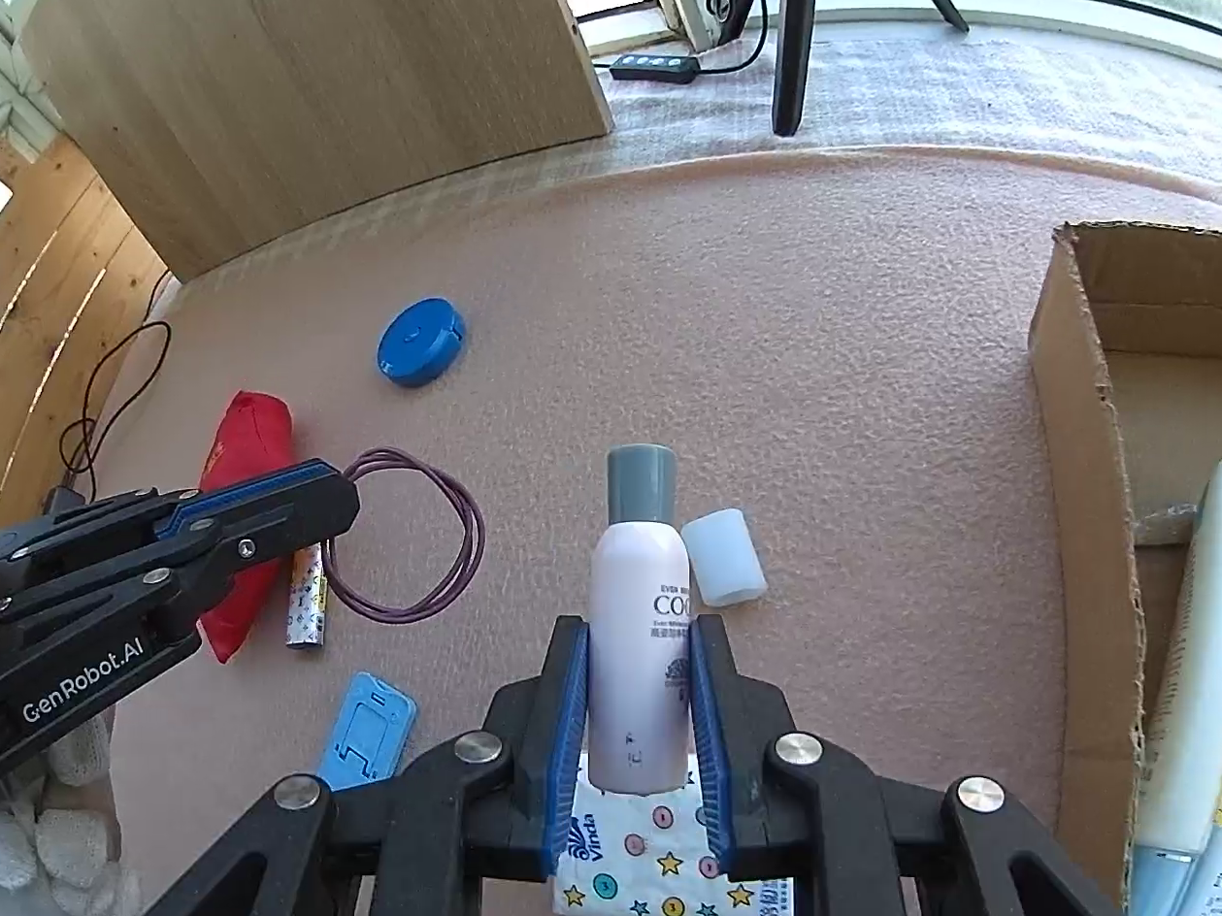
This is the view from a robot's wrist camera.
### If someone dragged the cardboard box at pixel (1127, 346) to the blue lid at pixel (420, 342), would that drag bring the object closer to the camera or farther from it?
A. farther
B. closer
A. farther

### To end up at the grey cap at pixel (642, 474), does the blue lid have to move farther from the camera or closer to it?
A. closer
B. farther
A. closer

### Which way sideways should the blue lid move so that it sits halfway across the photo horizontally?
A. left
B. right
B. right

### Can you tell whether the small white cap at pixel (722, 557) is farther from the camera or closer to it than the blue lid?
A. farther
B. closer
B. closer

### which way does the blue lid need to move to get to the cardboard box at pixel (1127, 346)? left or right?
A. left
B. right
B. right

### In the picture, would the cardboard box at pixel (1127, 346) be moved right or left to get to the grey cap at pixel (642, 474)?
A. right
B. left
B. left

### To get the blue lid over to the small white cap at pixel (722, 557), would it have to go right or left in the image?
A. left
B. right
B. right

### Is a gripper opening of 3.5 cm too small to fit around the grey cap at pixel (642, 474)?
A. No
B. Yes
A. No

